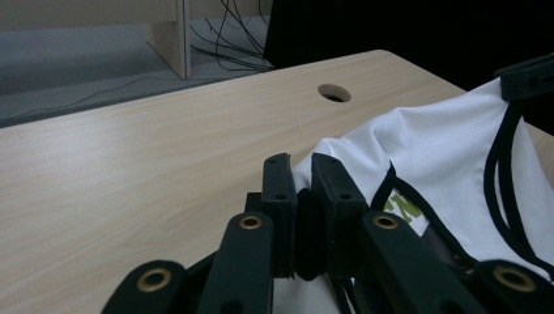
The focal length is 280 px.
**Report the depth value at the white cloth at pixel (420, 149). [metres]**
0.236 m

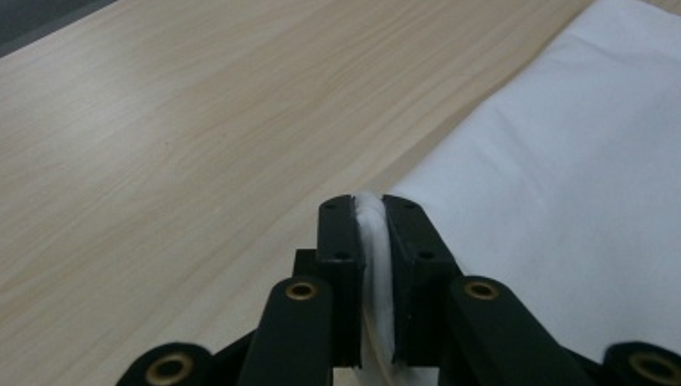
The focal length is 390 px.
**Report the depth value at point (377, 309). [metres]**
0.093 m

